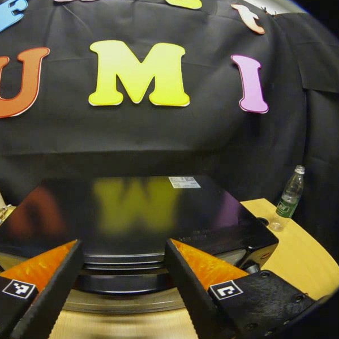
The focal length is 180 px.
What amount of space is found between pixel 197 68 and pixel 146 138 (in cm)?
34.1

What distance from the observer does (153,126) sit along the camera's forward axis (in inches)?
21.29

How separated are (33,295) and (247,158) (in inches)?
28.72

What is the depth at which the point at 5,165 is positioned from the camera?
40.9 cm

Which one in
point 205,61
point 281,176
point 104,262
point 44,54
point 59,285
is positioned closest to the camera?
point 59,285

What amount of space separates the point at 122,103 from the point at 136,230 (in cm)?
46.1

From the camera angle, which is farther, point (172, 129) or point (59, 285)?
point (172, 129)

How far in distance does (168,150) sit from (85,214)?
1.399 ft

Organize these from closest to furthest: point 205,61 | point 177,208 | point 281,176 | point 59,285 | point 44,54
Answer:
point 59,285 → point 177,208 → point 44,54 → point 205,61 → point 281,176

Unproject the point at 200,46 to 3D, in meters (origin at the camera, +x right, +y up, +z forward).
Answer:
(0.150, 0.510, 0.520)

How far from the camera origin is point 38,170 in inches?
17.96

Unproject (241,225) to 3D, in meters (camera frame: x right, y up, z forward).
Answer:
(0.080, -0.066, 0.176)

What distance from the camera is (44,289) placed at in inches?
2.14

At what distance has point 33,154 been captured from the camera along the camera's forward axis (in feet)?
1.45

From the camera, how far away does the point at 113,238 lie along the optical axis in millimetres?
145

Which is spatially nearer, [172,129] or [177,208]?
[177,208]

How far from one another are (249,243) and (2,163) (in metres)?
0.68

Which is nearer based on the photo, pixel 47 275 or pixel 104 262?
pixel 47 275

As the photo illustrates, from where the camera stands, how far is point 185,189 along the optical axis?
253mm

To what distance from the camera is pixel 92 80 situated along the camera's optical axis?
17.86 inches

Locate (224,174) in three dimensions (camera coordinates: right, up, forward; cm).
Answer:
(20.5, -1.8, 65.1)

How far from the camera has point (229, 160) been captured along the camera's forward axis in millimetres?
643

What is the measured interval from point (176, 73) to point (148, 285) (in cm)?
61.8
